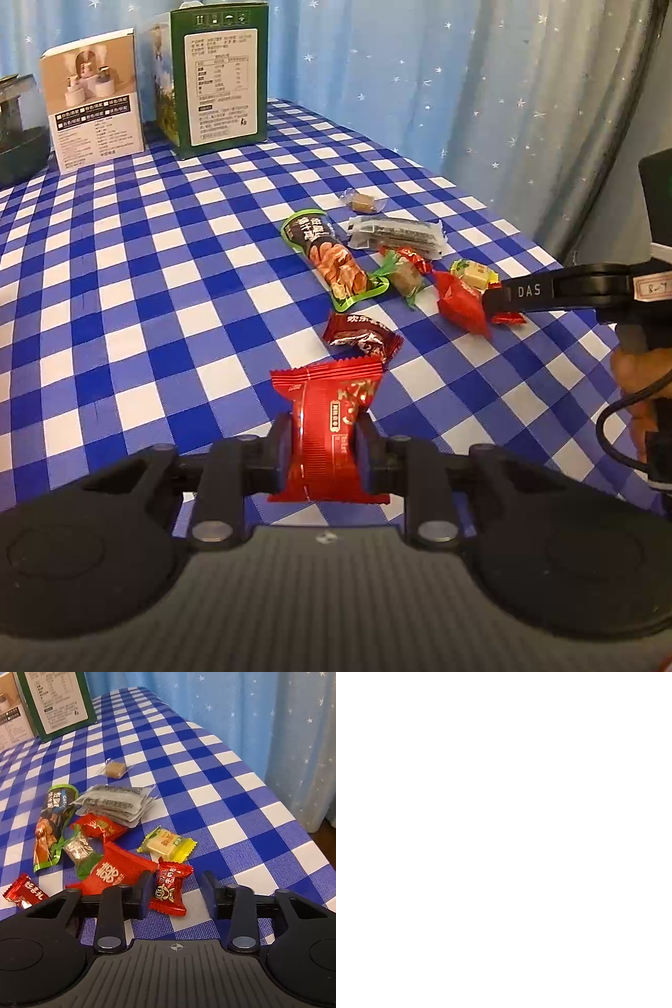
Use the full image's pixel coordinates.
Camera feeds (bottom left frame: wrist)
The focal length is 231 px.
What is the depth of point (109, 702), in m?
0.53
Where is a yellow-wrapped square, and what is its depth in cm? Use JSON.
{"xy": [166, 843], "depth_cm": 19.2}
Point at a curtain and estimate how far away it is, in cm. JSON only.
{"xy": [269, 700], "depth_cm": 73.5}
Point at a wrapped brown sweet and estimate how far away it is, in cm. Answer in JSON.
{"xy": [115, 769], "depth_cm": 28.3}
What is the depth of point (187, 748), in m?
0.32
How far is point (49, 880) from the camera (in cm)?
19.0
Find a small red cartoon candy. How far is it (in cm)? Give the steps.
Pixel: (169, 886)
Endpoints: (166, 914), (177, 862)
Apparent size = sqrt((177 - 166)^2 + (914 - 862)^2) = 53 px
True size ≈ 3.9 cm
Distance = focal length * true size / apparent size = 231 * 3.9 / 53 = 17.0 cm
